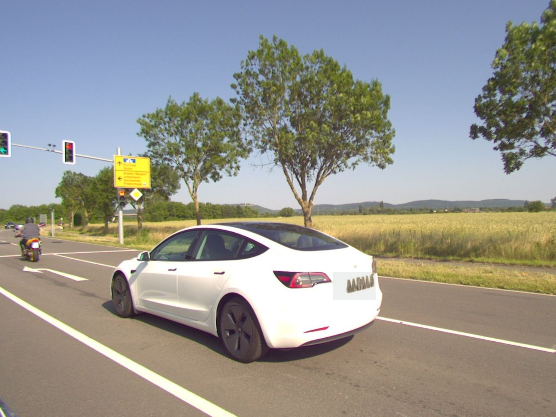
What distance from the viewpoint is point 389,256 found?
3.71 meters

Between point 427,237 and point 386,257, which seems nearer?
point 386,257

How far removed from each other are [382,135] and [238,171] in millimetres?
12471

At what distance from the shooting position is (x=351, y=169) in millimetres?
21505

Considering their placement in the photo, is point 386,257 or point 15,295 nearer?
point 386,257

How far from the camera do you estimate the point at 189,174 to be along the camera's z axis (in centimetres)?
3937

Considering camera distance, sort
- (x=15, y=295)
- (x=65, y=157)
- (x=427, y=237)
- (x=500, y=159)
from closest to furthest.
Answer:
(x=15, y=295) < (x=500, y=159) < (x=427, y=237) < (x=65, y=157)

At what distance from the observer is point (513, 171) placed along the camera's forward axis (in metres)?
17.4

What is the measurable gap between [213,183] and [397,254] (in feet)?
123

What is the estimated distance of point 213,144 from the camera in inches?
1290

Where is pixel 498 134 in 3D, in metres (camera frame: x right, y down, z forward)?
(9.29, -3.03, 15.71)

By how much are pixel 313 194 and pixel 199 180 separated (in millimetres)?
13798

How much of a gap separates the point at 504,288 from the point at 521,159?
11197 millimetres

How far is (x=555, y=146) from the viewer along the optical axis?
50.8 feet

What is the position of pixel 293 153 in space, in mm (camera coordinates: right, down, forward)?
(932, -3229, 23225)

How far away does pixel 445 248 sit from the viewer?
1780cm

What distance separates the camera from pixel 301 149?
24394mm

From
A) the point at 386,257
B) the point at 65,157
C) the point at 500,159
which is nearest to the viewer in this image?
the point at 386,257

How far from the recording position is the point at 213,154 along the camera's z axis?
38743 mm

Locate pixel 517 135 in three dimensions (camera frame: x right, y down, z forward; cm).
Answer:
(1078, -318, 1672)

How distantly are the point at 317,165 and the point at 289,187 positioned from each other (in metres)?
2.44

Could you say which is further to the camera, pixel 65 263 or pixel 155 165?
pixel 155 165

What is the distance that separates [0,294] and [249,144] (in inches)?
767
